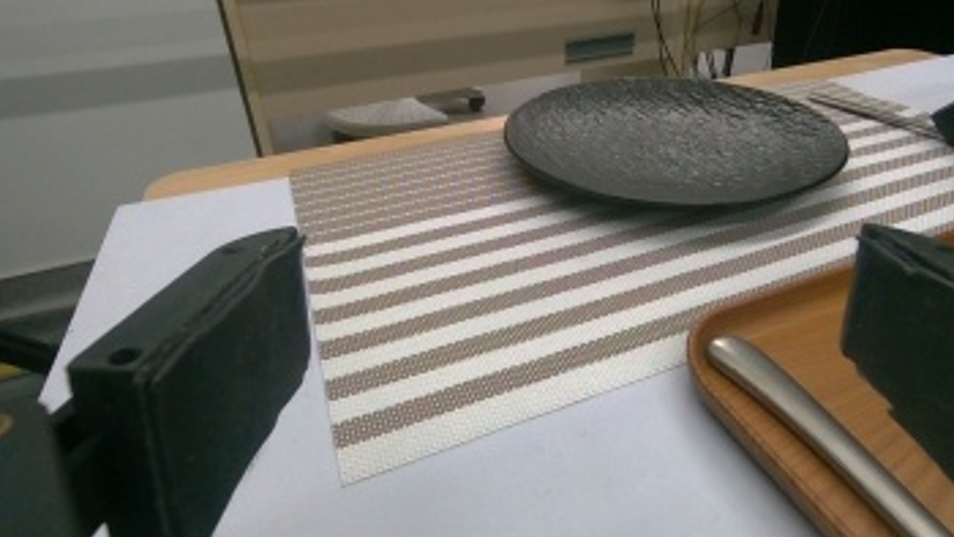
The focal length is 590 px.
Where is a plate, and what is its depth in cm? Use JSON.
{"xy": [674, 140], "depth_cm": 39.0}
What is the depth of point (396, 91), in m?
1.43
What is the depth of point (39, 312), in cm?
129.2
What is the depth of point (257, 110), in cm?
132.3
